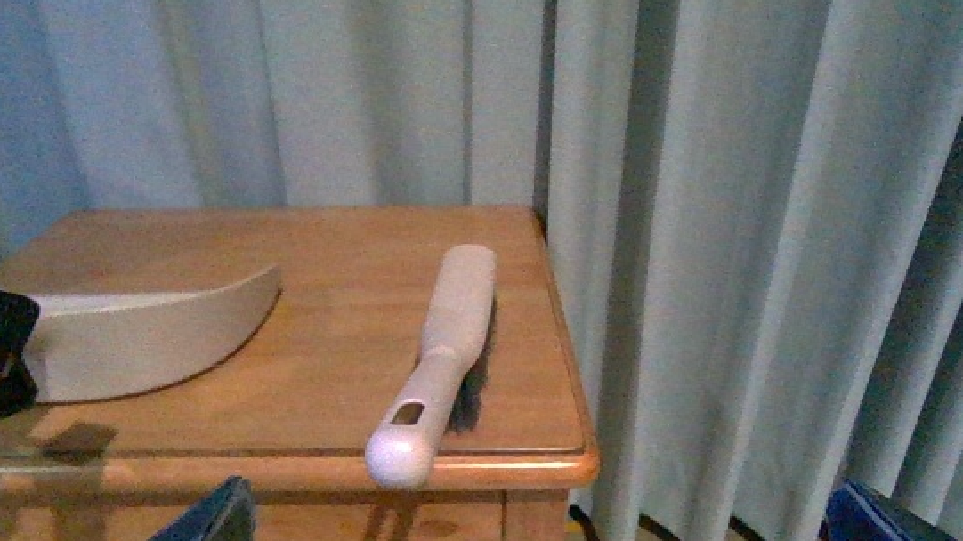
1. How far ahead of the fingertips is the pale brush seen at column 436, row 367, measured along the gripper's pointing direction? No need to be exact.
I'd say 21 centimeters.
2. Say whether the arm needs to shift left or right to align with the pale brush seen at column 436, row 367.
That's left.
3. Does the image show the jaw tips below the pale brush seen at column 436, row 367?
Yes.
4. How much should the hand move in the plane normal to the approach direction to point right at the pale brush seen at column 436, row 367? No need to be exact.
Shift 3 centimeters to the left and 11 centimeters down.
